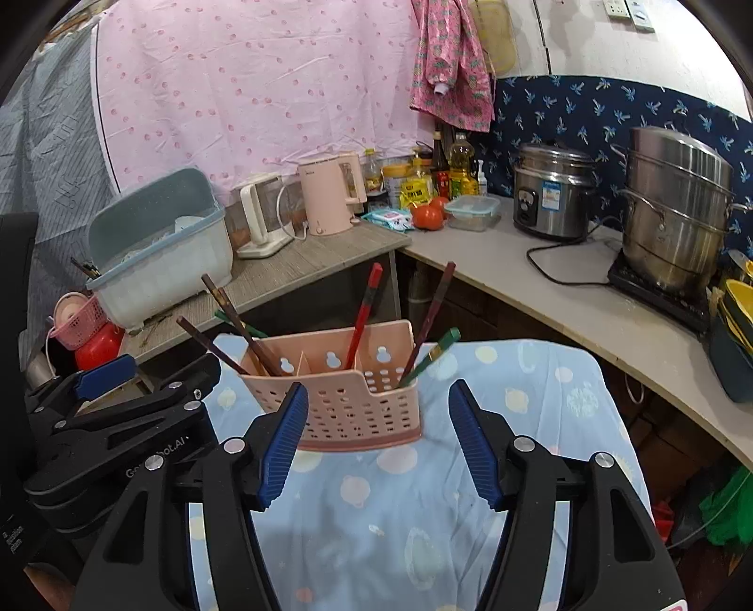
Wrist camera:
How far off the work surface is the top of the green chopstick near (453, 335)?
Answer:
approximately 19.3 cm
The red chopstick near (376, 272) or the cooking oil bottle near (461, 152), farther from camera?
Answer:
the cooking oil bottle
